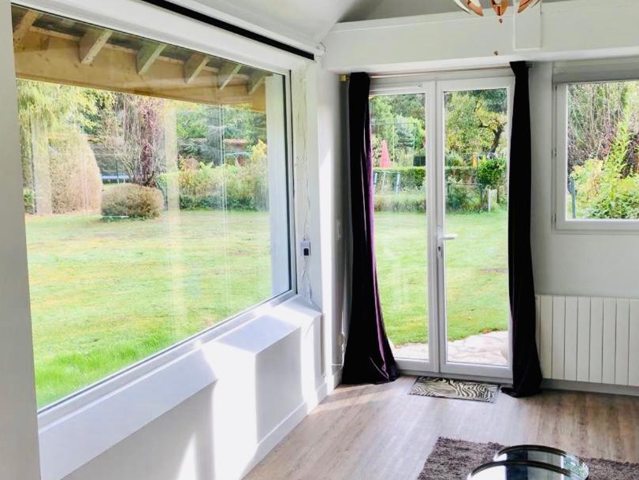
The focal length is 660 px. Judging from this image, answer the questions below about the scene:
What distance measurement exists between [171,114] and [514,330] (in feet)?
9.03

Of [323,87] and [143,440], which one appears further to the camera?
[323,87]

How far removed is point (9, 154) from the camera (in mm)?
2130

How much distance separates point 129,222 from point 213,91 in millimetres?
1009

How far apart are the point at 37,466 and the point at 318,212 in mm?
2627

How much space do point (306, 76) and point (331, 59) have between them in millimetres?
233

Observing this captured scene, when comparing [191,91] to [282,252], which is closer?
[191,91]

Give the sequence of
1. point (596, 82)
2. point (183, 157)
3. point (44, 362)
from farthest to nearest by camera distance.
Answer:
point (596, 82) > point (183, 157) > point (44, 362)

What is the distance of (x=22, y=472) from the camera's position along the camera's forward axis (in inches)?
86.2

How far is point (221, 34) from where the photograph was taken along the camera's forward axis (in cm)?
339

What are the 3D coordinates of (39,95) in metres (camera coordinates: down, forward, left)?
(-0.56, 2.58, 1.08)

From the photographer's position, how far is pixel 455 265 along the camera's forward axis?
485cm

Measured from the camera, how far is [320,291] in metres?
4.61

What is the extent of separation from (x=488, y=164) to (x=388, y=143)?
0.75 metres

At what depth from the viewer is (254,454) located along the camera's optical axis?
12.1ft

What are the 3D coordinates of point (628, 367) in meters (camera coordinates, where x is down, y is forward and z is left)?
(0.85, 4.40, -2.07)

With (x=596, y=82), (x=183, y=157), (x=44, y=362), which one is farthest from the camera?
(x=596, y=82)

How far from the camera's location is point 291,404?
4.15m

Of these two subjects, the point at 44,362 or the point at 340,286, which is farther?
the point at 340,286

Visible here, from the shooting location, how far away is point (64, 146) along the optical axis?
269 centimetres

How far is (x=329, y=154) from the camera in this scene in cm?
468

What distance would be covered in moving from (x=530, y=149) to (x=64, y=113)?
9.81 ft

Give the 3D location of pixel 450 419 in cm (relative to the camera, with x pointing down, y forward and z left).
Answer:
(113, 418, -82)
